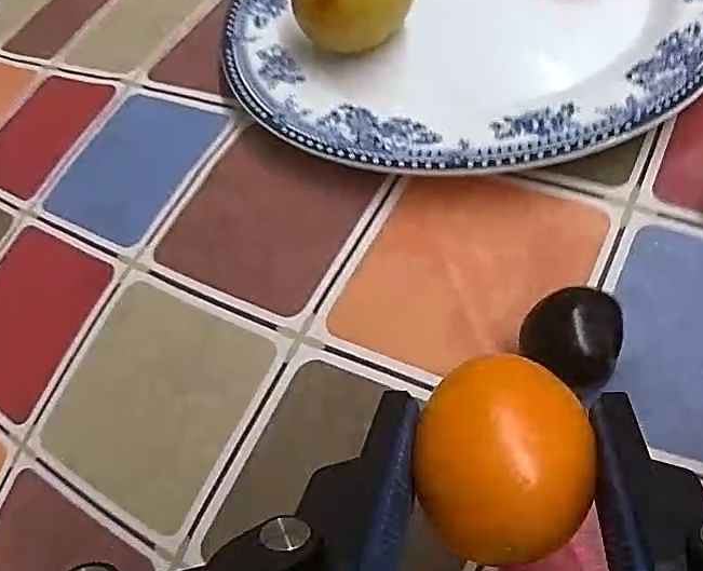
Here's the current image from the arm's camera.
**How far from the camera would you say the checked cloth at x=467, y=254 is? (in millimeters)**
199

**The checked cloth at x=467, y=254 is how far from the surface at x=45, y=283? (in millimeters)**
161

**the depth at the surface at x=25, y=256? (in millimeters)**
251

